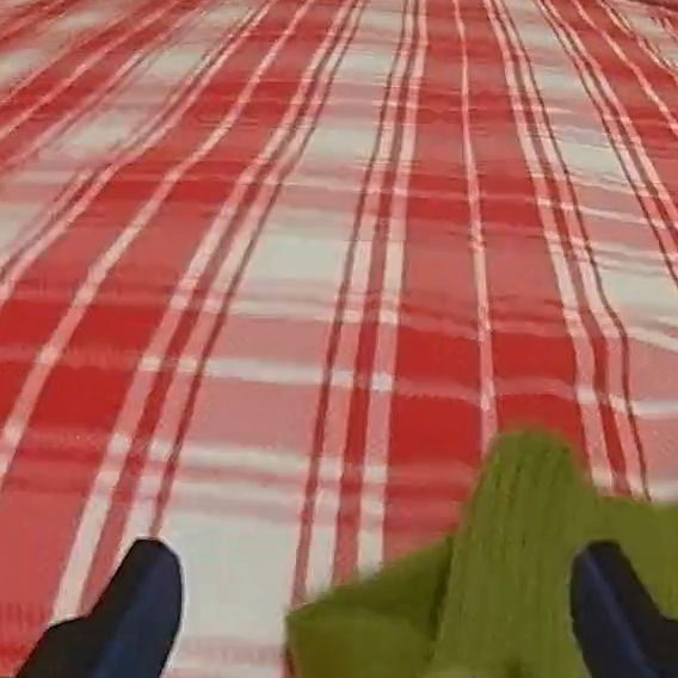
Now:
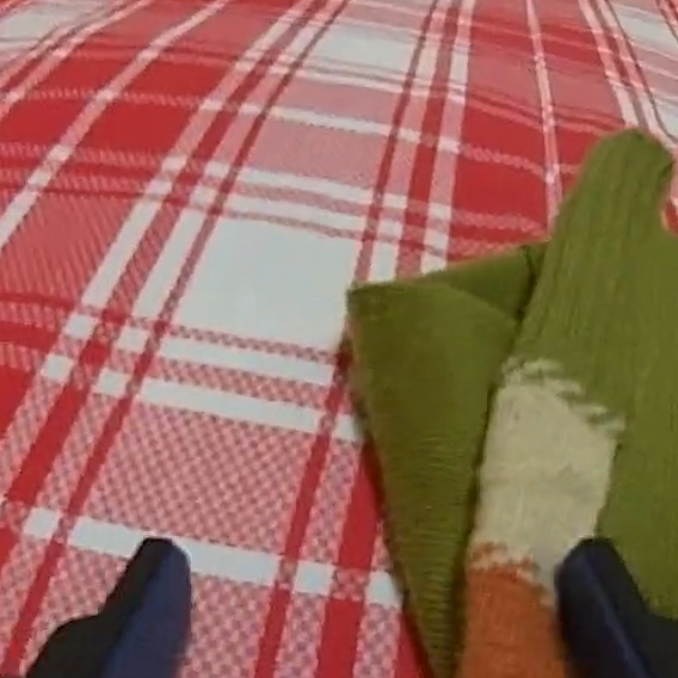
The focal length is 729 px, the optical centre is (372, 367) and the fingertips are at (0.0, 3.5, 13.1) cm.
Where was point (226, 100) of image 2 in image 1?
[163, 355]
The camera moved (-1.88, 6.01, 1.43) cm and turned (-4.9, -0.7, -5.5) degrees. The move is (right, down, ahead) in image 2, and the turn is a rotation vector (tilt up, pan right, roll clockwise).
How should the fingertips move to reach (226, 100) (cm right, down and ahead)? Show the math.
Match in image 1: (163, 355)
Lens distortion: too large to triangulate
Depth: about 24.2 cm
Right of the camera: about -5.2 cm
Down from the camera: about -9.4 cm
Offset = (right, down, depth) - fingertips = (-5.2, -9.4, 24.2) - (0.0, 3.5, 13.1) = (-5.2, -12.9, 11.1) cm
Between the fingers? no
